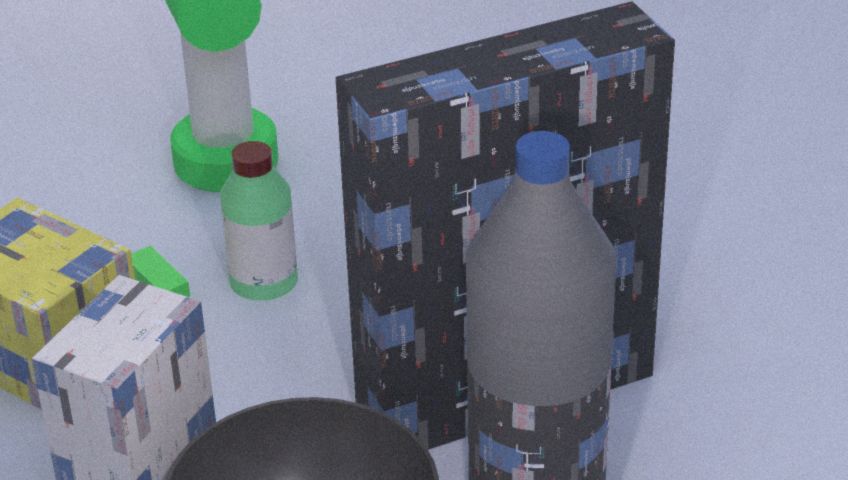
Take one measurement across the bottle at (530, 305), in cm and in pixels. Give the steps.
Physical size: about 8.5 cm
Edges: (467, 305), (613, 305)
Apparent size = 613 - 467 = 146 px
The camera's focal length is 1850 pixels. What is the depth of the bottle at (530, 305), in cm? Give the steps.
Depth = focal length * physical size / apparent size = 1850 * 8.5 / 146 = 107.7 cm
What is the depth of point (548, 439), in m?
1.109
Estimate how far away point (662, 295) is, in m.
1.421
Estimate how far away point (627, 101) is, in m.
1.187
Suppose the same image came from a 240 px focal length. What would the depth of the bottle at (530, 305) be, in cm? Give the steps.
Depth = focal length * physical size / apparent size = 240 * 8.5 / 146 = 14.0 cm
